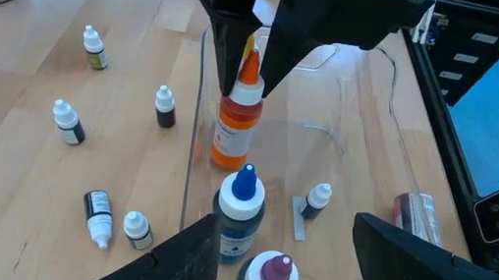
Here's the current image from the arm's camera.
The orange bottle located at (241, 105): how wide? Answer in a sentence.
The real width of the orange bottle located at (241, 105) is roughly 3.3 centimeters.
